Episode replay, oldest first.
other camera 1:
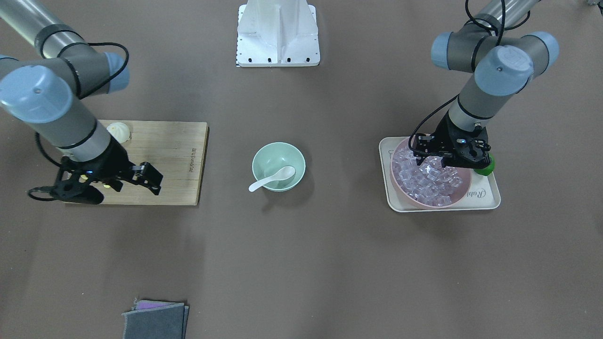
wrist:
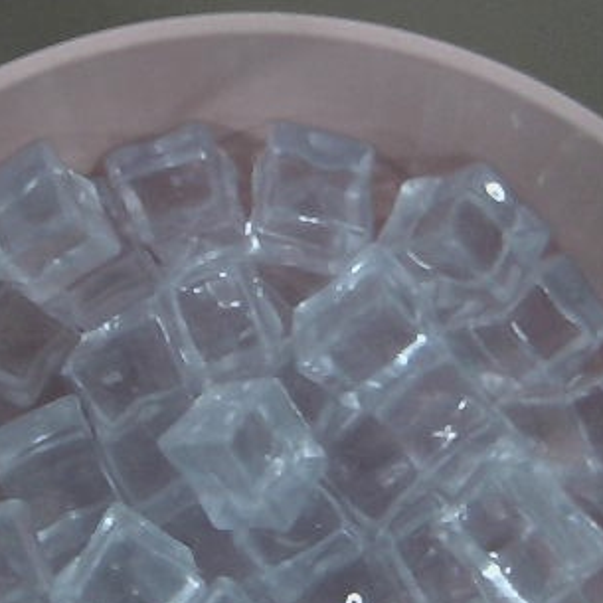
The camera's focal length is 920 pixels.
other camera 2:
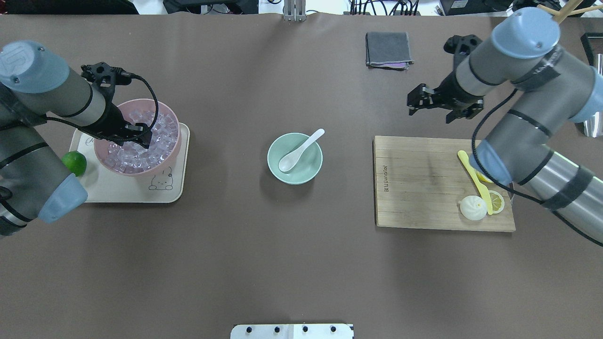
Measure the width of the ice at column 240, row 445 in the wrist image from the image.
approximately 0.03 m

